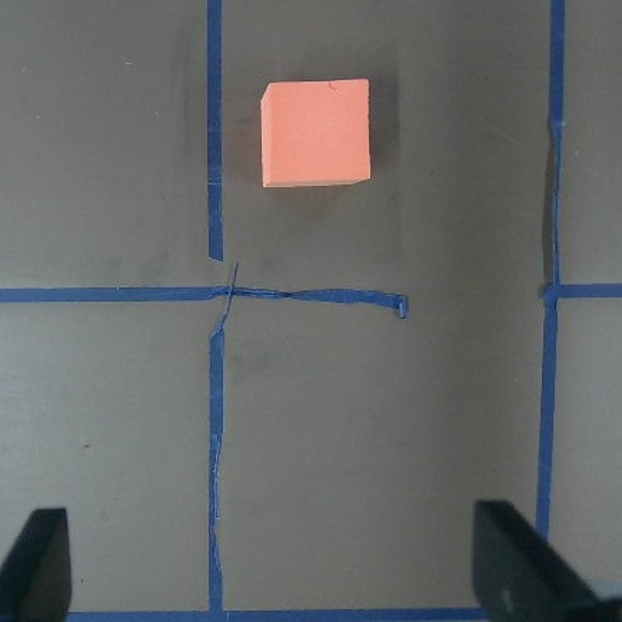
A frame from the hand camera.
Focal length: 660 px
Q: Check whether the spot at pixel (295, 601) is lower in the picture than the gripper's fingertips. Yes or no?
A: Yes
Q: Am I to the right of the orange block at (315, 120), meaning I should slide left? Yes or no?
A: No
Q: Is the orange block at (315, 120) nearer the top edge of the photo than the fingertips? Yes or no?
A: Yes
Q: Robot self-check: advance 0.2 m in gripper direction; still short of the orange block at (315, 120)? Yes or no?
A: Yes
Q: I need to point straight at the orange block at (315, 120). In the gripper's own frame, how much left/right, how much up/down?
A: Right by 0.045 m and up by 0.129 m
